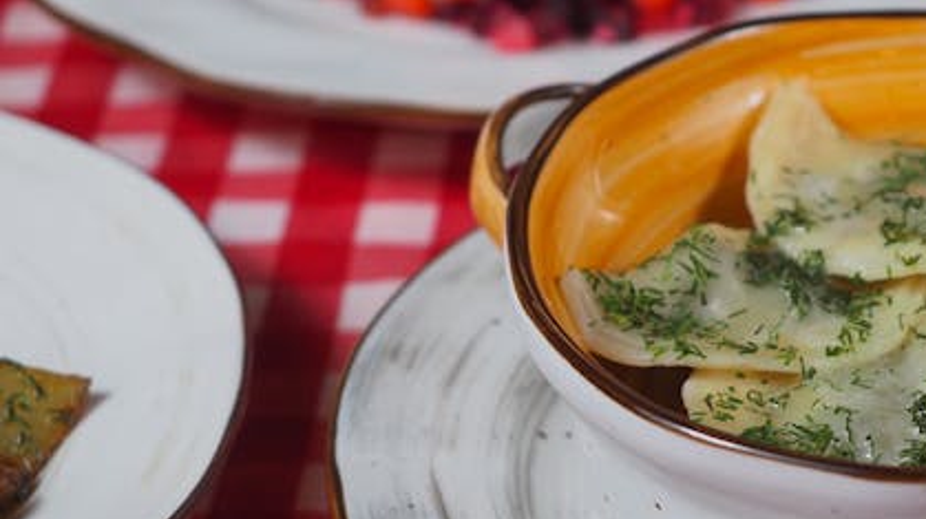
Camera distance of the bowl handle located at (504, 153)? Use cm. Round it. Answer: Approx. 57 cm.
